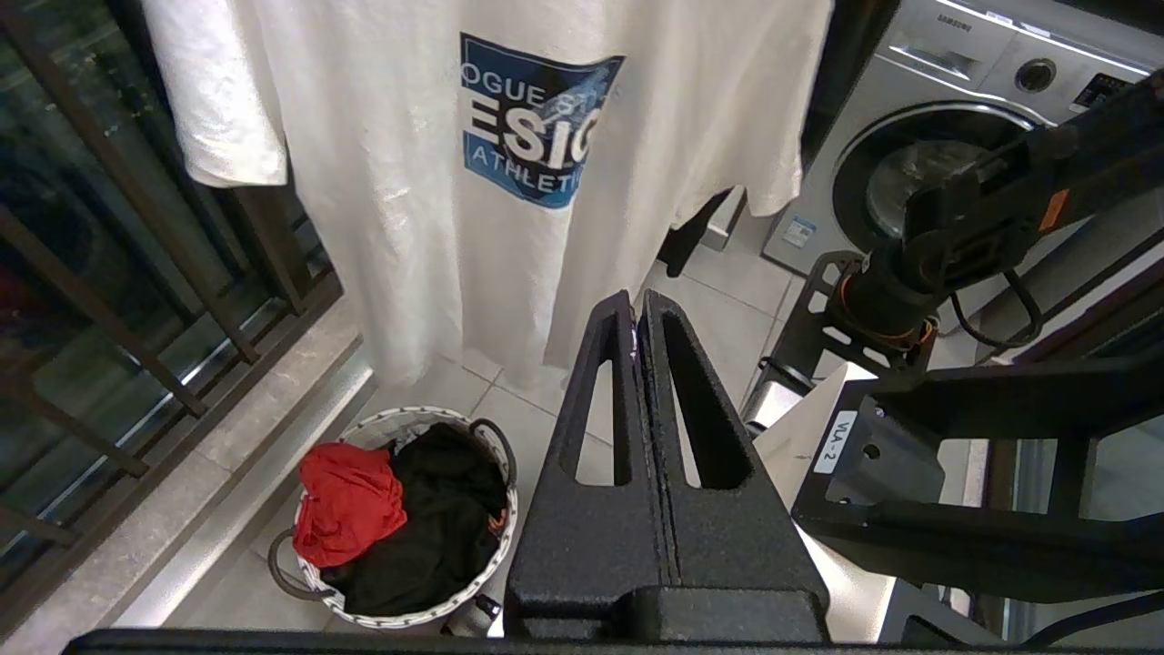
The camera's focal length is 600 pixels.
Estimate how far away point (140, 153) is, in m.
0.823
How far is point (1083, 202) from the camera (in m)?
0.432
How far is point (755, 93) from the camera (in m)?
0.536
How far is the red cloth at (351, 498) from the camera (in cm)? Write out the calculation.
Actual size: about 18.0 cm
Edge pixels: (346, 561), (356, 448)
Size in the image = sqrt((356 - 346)^2 + (561 - 448)^2) = 113 px
Distance from the camera = focal length * actual size / size in the image = 600 * 18.0 / 113 = 95.6 cm
